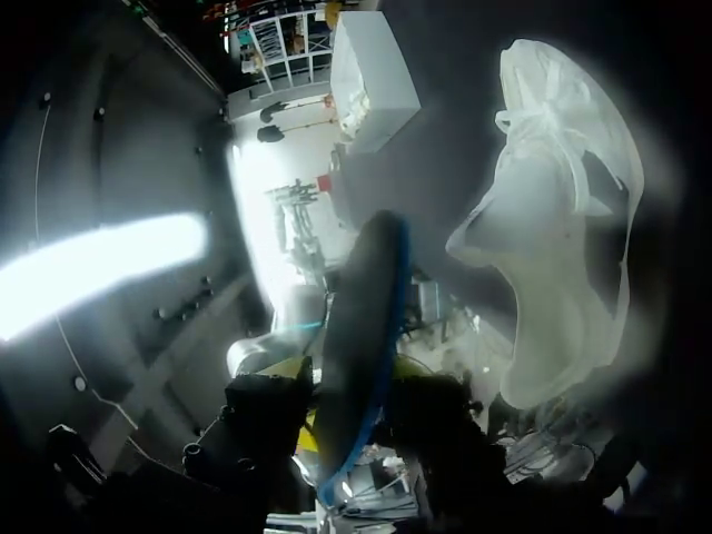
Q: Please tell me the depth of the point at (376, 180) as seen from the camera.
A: 81.6 cm
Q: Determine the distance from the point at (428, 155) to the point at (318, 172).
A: 434.2 cm
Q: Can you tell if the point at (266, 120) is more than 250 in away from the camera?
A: no
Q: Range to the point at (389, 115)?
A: 37.8 cm
